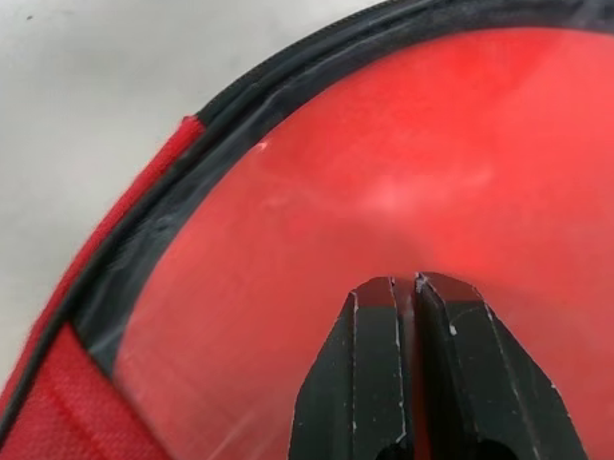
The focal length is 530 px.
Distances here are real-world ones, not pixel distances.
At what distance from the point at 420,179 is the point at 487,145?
0.65 inches

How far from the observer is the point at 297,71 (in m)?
0.111

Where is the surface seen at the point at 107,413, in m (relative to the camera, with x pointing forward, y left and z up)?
(0.095, 0.035, -0.033)

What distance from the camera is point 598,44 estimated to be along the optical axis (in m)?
0.115

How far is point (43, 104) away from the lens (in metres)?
0.122

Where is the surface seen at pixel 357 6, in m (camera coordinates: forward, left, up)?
(0.119, -0.012, 0.051)

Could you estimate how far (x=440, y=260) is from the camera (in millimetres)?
106

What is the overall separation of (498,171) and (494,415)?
0.205 ft

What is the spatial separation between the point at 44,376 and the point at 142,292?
0.073ft

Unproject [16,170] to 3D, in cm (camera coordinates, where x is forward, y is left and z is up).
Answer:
(11.8, 6.3, 1.3)

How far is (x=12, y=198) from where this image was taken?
116 mm

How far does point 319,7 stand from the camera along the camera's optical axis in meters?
0.122

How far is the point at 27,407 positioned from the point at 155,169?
49 mm

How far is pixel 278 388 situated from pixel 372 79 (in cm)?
6.5

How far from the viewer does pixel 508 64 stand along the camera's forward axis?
0.373ft

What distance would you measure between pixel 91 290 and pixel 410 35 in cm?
8.3

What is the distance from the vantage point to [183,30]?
125 millimetres

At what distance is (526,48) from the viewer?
0.376ft
